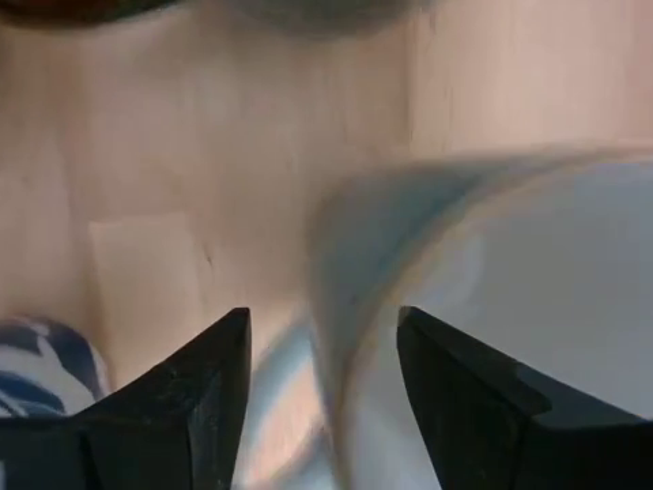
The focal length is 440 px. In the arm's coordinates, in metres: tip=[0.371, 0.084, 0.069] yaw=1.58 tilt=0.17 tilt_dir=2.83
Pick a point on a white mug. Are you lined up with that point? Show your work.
White mug: at (553, 249)
Going straight down, the gripper lands at: (302, 256)
Error right in the image ≈ 0.107 m
Error up in the image ≈ 0.002 m
Image right, in the arm's axes = (cos(yaw), sin(yaw)) = (cos(1.58), sin(1.58)) = (-0.009, 1.000)
Image up, in the arm's axes = (-sin(yaw), cos(yaw)) = (-1.000, -0.009)
Move = error right · image right + error up · image up = 0.107 · (-0.009, 1.000) + 0.002 · (-1.000, -0.009) = (-0.003, 0.107) m
New position = tip + move = (0.371, 0.084) + (-0.003, 0.107) = (0.368, 0.191) m
Distance to move = √((-0.003)² + 0.107²) = 0.107 m
Lined up (within 0.02 m)? 0.107 ≥ 0.02, so no
